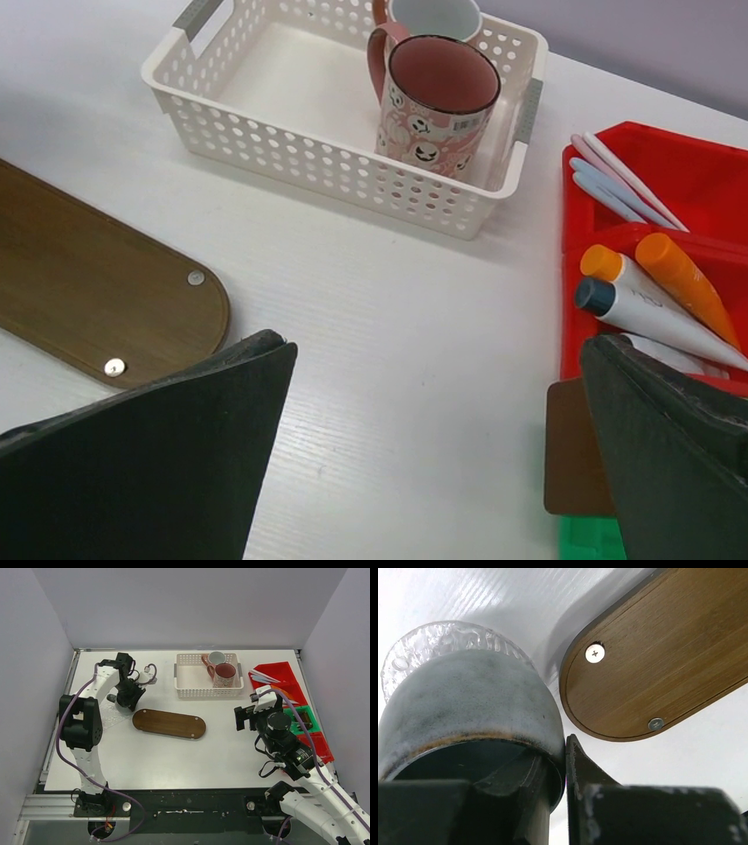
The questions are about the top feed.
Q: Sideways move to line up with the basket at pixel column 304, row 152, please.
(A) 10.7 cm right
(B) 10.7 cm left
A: B
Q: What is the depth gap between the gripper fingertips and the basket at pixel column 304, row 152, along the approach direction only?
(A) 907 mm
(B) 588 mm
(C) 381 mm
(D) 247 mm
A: D
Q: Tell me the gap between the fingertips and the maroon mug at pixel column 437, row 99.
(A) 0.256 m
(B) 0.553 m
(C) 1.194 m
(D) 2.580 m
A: A
